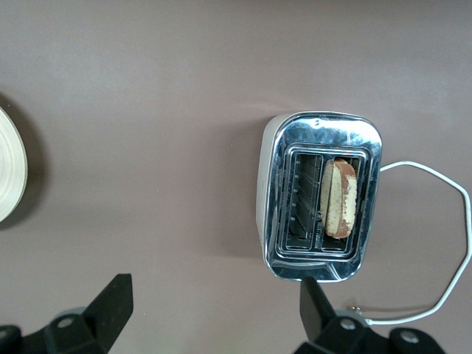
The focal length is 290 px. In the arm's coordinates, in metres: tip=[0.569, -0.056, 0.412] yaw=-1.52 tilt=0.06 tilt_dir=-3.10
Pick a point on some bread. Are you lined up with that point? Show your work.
Bread: at (338, 195)
Spot straight below the gripper: (230, 171)
Offset right in the image: about 0.142 m
Offset up in the image: about -0.001 m
Image right, in the arm's axes = (cos(yaw), sin(yaw)) = (cos(-1.52), sin(-1.52)) = (0.051, -0.999)
Image up, in the arm's axes = (-sin(yaw), cos(yaw)) = (0.999, 0.051)
Move = offset right * image right + offset up * image up = 0.142 * (0.051, -0.999) + (-0.001) * (0.999, 0.051) = (0.006, -0.142) m
New position = tip + move = (0.569, -0.056) + (0.006, -0.142) = (0.575, -0.198) m
Distance to move = sqrt(0.006^2 + (-0.142)^2) = 0.142 m
Lined up (within 0.02 m)? 0.142 >= 0.02, so no
